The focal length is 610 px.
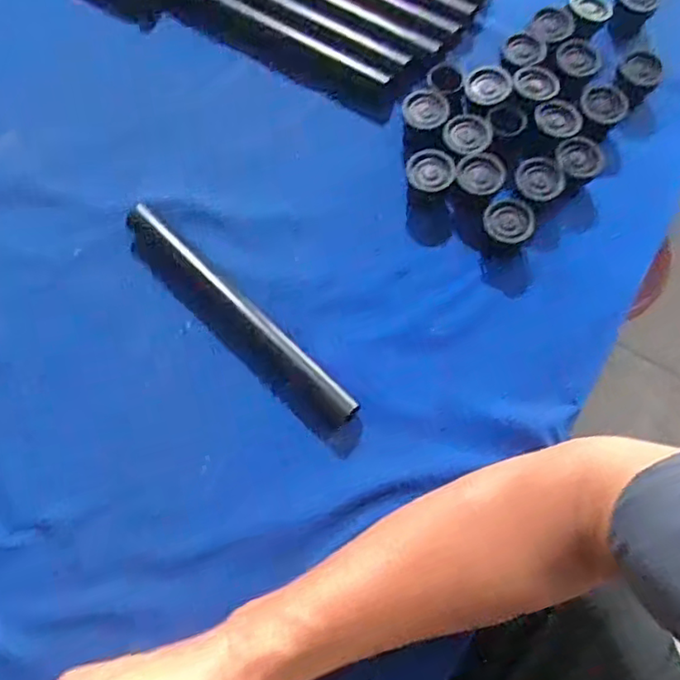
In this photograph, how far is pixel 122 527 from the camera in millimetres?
398

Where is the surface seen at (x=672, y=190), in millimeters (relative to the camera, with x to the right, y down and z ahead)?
(252, -113, 462)

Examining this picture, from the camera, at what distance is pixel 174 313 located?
0.441 m

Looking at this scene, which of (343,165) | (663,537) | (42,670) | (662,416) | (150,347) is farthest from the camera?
(662,416)

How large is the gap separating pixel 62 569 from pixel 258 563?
0.403ft

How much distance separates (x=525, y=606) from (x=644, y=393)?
3.254 ft

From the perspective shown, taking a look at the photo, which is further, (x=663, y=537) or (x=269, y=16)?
(x=269, y=16)

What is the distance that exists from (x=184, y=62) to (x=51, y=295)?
0.232 metres

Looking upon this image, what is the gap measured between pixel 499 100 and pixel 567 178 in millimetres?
80

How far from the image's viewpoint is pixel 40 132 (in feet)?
1.674

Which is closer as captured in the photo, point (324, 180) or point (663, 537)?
point (663, 537)

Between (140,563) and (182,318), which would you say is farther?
(182,318)

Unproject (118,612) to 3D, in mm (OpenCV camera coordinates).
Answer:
(-138, 170, 380)

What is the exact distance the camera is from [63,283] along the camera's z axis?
1.488 ft

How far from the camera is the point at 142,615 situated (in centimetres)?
38.1

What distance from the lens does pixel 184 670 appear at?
0.309m

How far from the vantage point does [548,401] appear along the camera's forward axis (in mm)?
424

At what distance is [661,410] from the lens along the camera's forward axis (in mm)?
1167

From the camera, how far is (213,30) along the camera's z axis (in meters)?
0.528

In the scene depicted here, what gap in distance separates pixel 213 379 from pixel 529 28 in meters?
0.374

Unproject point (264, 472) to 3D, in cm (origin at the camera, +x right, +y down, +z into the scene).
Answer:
(-5.1, 8.9, 41.0)

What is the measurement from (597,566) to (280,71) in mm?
438

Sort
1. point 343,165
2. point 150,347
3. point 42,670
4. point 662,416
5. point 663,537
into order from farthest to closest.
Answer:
point 662,416
point 343,165
point 150,347
point 42,670
point 663,537
